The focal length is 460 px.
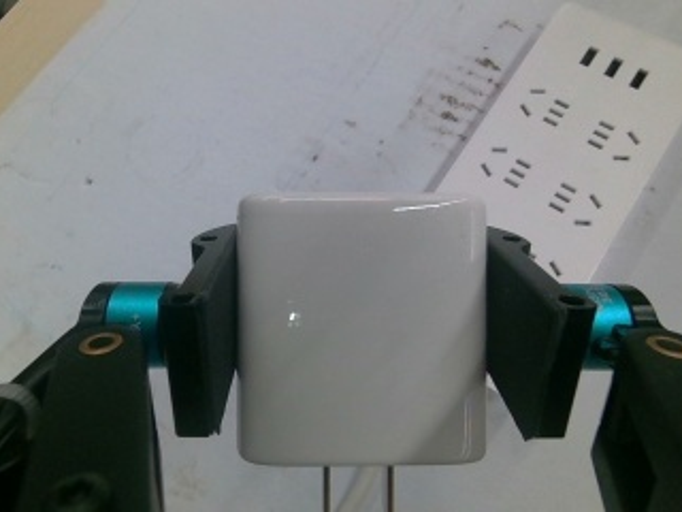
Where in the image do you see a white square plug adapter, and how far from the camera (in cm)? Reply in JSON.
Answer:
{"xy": [363, 325], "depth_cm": 8.8}

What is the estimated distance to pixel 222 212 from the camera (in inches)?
10.94

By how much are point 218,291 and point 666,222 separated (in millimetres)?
270

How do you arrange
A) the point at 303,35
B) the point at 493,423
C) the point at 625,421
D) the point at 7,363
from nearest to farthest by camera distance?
the point at 625,421 < the point at 493,423 < the point at 7,363 < the point at 303,35

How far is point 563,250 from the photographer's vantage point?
0.759 feet

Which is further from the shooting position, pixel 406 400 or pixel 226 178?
pixel 226 178

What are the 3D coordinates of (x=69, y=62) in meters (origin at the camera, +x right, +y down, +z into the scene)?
(-0.193, -0.137, 0.316)

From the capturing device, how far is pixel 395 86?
11.59 inches

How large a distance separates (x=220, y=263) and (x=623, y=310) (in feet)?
0.237

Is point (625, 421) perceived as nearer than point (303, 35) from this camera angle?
Yes

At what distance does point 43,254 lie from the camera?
10.89 inches

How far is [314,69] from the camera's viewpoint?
0.990ft

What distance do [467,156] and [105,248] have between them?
0.218 m

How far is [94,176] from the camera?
11.41 inches

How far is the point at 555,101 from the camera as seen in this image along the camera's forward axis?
0.835ft

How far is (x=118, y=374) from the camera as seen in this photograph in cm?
6.3

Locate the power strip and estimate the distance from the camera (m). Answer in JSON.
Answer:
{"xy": [572, 139], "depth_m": 0.248}

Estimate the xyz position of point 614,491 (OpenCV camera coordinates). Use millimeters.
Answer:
(42, 36, 73)

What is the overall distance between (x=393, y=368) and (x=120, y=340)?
4.9cm
